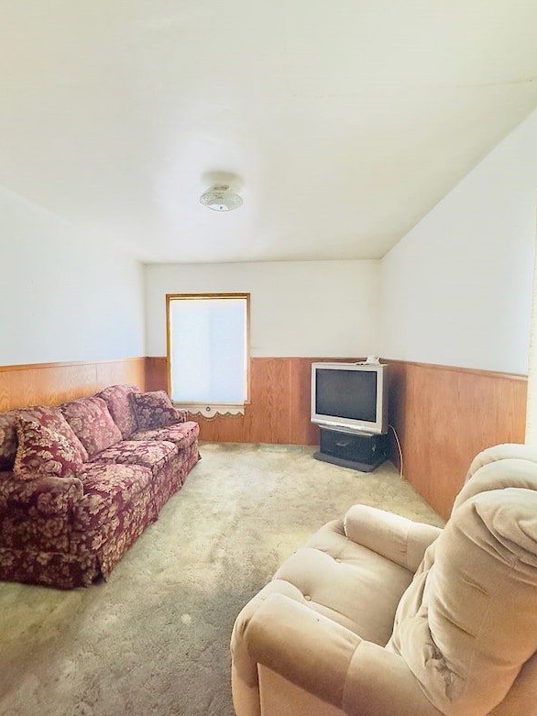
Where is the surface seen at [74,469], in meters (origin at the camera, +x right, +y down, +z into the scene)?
(-1.20, 0.69, 2.05)

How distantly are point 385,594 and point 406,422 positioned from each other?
231cm

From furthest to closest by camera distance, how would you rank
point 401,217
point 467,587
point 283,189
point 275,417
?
point 275,417
point 401,217
point 283,189
point 467,587

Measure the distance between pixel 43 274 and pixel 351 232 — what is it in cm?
274

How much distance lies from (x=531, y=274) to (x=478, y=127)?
2.55ft

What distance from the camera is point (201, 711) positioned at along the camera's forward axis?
117 centimetres

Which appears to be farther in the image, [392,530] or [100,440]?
[100,440]

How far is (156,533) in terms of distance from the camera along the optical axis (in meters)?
2.29

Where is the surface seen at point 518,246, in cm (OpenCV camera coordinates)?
(123, -55, 170)

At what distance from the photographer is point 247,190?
7.82 feet

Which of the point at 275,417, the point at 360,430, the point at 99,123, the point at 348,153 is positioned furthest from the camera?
the point at 275,417

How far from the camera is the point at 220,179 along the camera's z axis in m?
2.21

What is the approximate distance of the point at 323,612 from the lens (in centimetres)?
110

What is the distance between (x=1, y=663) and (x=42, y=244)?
2.67 m

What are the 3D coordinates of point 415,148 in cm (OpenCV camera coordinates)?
(81, -115, 189)

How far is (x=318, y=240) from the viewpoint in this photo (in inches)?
139

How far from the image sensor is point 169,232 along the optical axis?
3260 millimetres

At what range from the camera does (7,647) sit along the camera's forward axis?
1.39 meters

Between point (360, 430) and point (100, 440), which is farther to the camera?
point (360, 430)

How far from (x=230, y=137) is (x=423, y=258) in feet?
6.19

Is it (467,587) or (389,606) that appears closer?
(467,587)

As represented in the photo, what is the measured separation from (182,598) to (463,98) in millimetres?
2689

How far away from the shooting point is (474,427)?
209 cm
